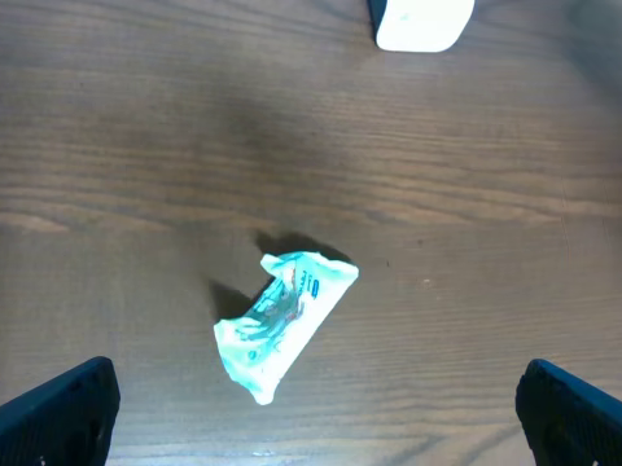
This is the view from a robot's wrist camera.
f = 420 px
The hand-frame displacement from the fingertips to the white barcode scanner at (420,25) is 10 cm right, 8 cm up and 38 cm forward.
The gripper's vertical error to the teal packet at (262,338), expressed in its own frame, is 12 cm down.
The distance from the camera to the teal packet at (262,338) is 30 cm.
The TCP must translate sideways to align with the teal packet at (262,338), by 4 cm left.
